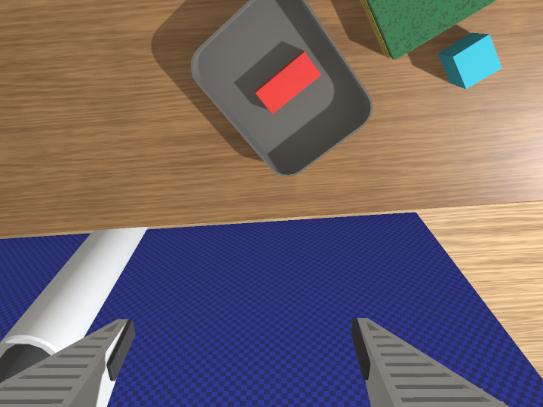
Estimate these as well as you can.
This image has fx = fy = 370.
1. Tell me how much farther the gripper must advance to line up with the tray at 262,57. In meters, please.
The tray at 262,57: 0.27 meters.
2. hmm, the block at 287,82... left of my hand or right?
It's right for the block at 287,82.
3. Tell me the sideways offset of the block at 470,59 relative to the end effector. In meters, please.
From here, 0.18 meters to the right.
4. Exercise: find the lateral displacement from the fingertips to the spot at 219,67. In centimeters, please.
Close to 4 centimeters to the left.
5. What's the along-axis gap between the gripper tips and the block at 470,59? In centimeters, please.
About 24 centimeters.
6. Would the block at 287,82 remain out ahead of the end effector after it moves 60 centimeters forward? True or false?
False.
